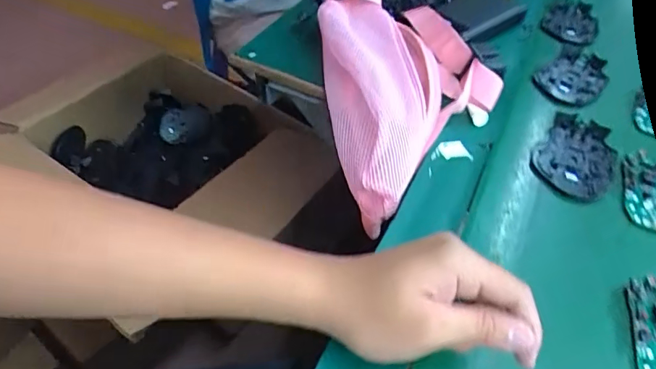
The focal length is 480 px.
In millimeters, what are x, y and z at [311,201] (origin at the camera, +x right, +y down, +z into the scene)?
(-29, 31, 859)

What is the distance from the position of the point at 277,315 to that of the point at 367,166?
7.07 inches

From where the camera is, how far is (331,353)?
29.9cm

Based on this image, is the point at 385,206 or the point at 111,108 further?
the point at 111,108

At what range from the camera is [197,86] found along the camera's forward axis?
109.9 centimetres

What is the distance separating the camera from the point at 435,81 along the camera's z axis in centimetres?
49.4

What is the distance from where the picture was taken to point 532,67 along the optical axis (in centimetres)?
56.9

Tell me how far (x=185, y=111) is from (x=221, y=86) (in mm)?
106

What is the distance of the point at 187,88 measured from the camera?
112.5cm

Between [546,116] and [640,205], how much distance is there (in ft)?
0.423

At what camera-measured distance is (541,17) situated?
25.35 inches

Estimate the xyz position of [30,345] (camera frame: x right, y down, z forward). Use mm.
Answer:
(-492, 266, 787)

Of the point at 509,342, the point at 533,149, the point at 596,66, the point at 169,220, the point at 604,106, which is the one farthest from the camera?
the point at 596,66

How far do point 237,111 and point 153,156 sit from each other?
23.0cm

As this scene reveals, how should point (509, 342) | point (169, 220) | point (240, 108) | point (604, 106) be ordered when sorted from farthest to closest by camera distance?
point (240, 108)
point (604, 106)
point (169, 220)
point (509, 342)

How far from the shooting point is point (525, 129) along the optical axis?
1.602 ft

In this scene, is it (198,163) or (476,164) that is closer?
(476,164)

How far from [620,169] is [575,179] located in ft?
0.178

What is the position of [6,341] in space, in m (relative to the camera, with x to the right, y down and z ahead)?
(-0.520, 0.255, 0.771)

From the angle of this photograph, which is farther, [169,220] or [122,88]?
[122,88]

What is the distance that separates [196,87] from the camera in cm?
110.4

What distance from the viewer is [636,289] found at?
356 mm

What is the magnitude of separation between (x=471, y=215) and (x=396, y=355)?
0.185 m
